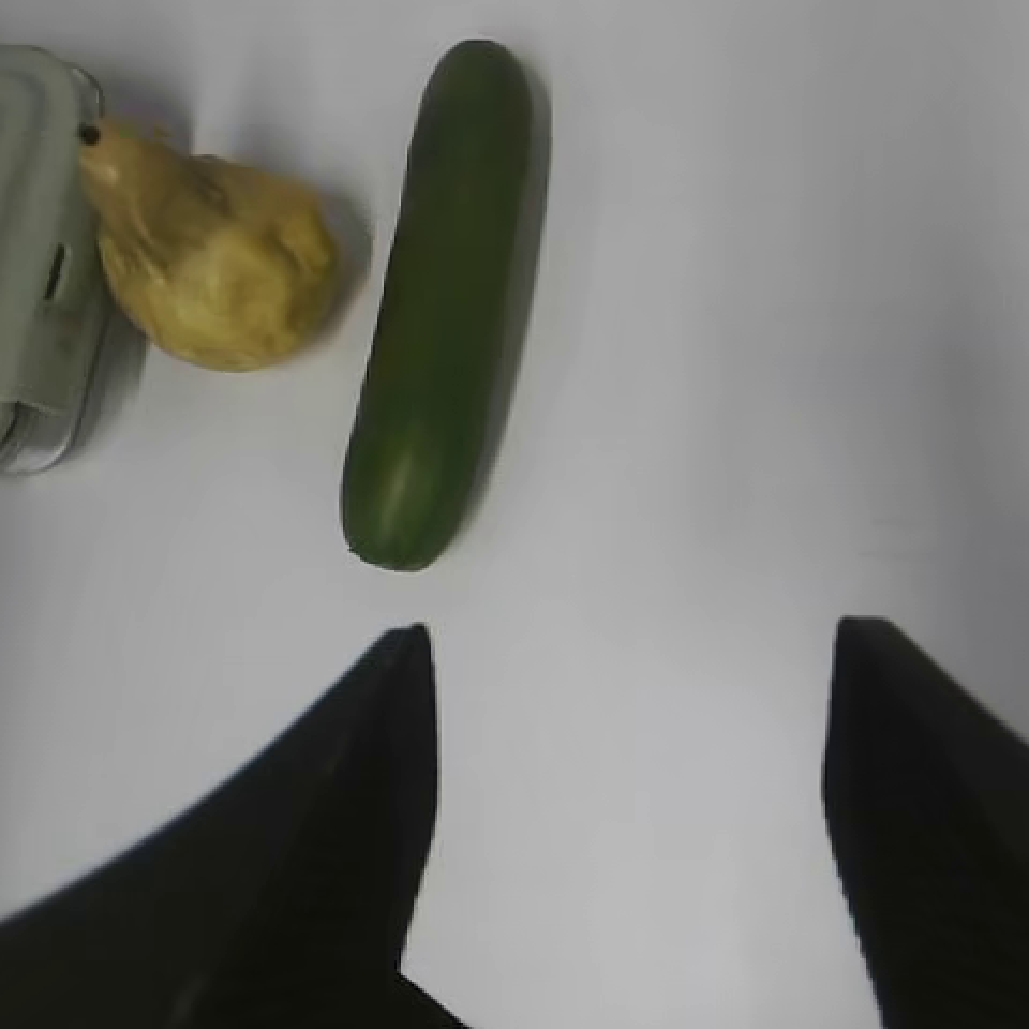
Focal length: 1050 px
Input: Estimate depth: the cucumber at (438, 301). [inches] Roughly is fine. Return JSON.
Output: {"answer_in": 13}
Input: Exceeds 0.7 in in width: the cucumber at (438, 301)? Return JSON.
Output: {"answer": true}
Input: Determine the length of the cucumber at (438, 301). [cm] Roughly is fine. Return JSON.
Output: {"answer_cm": 18}
